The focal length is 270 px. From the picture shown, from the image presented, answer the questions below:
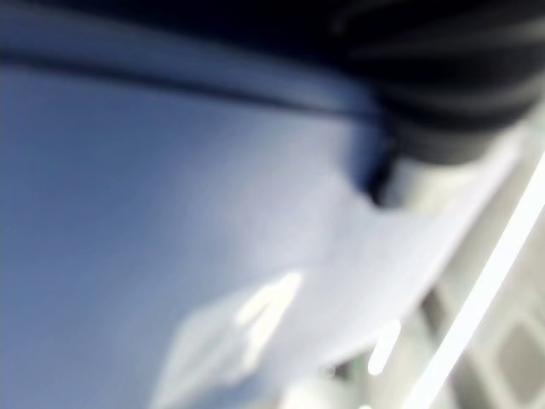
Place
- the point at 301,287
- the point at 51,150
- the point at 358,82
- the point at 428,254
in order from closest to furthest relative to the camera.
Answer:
the point at 51,150
the point at 358,82
the point at 301,287
the point at 428,254

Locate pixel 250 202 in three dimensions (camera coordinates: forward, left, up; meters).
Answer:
(0.075, 0.008, 0.005)

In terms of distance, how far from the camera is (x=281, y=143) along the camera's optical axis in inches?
2.68

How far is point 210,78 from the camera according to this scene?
0.169 feet

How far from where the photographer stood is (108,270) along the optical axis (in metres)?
0.07

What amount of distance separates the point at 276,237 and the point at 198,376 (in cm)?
11.6

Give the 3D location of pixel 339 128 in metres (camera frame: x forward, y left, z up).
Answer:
(0.074, -0.017, 0.026)

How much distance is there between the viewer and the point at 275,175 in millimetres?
73

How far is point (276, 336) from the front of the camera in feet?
0.51

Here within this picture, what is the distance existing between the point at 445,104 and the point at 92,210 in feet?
0.27

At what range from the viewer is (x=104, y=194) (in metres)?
0.05

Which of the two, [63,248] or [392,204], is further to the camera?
[392,204]

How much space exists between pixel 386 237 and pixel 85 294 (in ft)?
0.38

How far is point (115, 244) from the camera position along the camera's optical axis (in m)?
0.06

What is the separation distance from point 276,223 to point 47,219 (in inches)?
2.18

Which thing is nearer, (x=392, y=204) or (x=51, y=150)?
(x=51, y=150)

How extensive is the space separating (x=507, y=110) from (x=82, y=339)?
0.409 ft

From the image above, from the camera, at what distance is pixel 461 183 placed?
9.3cm

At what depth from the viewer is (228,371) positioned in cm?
16.9

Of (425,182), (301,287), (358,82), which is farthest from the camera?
(301,287)

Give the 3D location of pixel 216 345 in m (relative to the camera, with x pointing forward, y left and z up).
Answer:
(0.144, 0.033, -0.067)
